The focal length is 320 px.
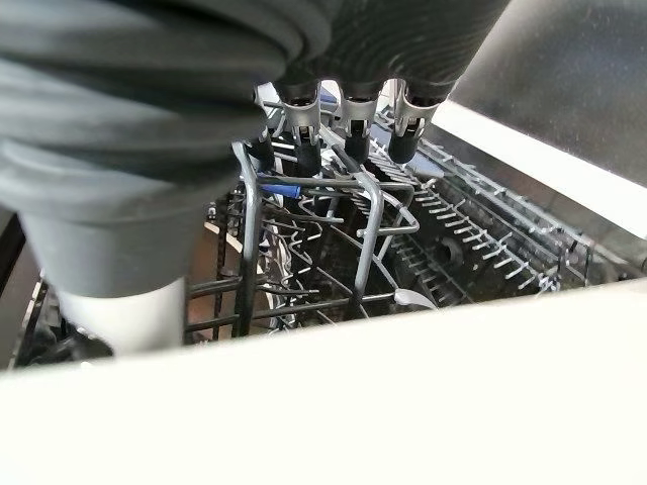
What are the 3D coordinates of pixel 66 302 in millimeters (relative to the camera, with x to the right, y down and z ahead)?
(-76, 14, 100)

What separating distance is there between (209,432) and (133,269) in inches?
1.67

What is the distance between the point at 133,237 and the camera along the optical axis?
6.9cm

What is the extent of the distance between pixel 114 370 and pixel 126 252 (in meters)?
0.037

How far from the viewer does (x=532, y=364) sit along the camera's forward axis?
9.3 centimetres

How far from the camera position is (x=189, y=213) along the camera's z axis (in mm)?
71

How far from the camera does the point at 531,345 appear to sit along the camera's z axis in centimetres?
9.9

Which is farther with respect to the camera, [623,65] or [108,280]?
[623,65]

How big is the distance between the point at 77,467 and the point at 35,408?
1.9 centimetres

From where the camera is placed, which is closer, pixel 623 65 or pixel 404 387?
pixel 404 387

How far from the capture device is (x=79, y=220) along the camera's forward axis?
0.203 ft

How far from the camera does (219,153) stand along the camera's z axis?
2.65 inches

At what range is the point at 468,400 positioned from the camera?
0.276 ft

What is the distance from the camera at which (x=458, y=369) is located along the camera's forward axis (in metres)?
0.091

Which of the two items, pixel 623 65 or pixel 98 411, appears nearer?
pixel 98 411

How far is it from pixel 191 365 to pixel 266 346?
0.83 inches

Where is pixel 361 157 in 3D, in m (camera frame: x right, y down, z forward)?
(0.030, -0.056, 0.179)

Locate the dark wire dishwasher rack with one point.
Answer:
(425, 231)
